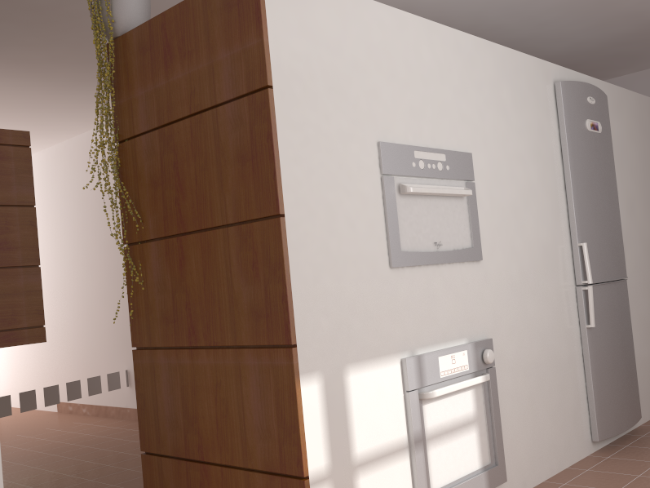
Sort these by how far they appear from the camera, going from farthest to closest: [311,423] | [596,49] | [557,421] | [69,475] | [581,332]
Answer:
[596,49] > [69,475] > [581,332] > [557,421] > [311,423]

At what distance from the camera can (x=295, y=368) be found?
220 centimetres

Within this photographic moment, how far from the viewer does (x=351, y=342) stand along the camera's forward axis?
239 centimetres

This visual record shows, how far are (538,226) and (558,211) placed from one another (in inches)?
9.3

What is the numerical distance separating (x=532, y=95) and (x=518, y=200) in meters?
0.57

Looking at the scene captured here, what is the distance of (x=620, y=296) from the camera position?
390 centimetres

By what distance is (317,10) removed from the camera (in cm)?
244

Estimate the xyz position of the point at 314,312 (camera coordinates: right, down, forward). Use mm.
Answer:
(-33, 217, 2278)

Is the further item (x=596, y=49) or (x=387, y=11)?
(x=596, y=49)

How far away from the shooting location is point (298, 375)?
220cm

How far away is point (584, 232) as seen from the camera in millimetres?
3679

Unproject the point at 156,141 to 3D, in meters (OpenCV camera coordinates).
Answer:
(-0.62, -0.37, 2.66)

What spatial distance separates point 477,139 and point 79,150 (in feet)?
14.5

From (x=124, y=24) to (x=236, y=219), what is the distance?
3.29 feet

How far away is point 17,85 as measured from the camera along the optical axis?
4917mm

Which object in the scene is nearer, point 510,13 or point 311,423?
point 311,423

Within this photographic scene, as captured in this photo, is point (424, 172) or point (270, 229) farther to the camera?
point (424, 172)

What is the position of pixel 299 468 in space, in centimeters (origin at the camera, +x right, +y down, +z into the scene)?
(-8, 68, 219)

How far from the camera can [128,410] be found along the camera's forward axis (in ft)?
19.8

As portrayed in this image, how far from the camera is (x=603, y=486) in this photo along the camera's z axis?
3060 mm

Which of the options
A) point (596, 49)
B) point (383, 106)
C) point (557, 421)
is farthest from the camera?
point (596, 49)

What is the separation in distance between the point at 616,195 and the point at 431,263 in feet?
6.05

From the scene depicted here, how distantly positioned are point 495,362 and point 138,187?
1616mm
